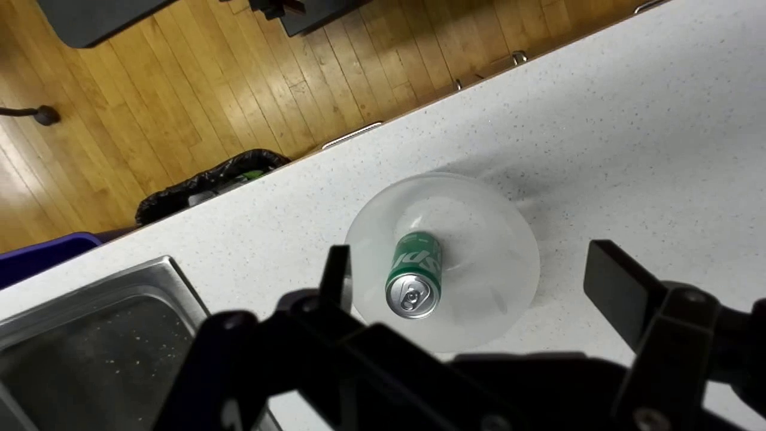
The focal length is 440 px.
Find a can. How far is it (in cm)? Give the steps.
Position in the image: (413, 282)
Edges: (388, 274), (440, 275)
Apparent span = √((440 - 388)² + (275 - 274)²) = 52 px
Actual span ≈ 5.1 cm
Depth = focal length · actual span / apparent span = 440 · 5.1 / 52 = 43.2 cm
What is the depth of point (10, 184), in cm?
168.7
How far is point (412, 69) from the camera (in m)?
1.420
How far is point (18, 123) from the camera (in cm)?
160.5
